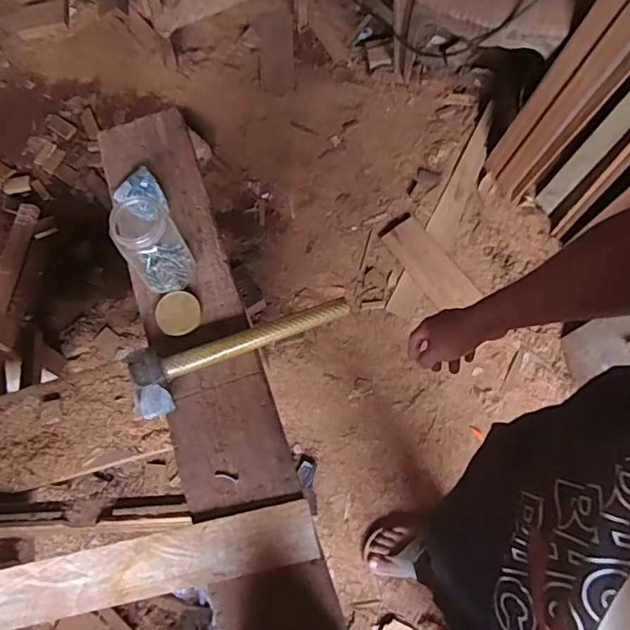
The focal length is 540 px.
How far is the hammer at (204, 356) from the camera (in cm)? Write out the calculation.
Edges: (128, 371), (350, 311)
True size across the line of sight ≈ 30.3 cm
Apparent size = √((350 − 128)² + (371 − 311)²) = 230 px
Depth = focal length × true size / apparent size = 540 × 30.3 / 230 = 71.1 cm
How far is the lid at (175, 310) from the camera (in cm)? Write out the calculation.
Edges: (154, 313), (202, 313)
True size across the line of sight ≈ 6.7 cm
Apparent size = 202 − 154 = 48 px
Depth = focal length × true size / apparent size = 540 × 6.7 / 48 = 75.4 cm
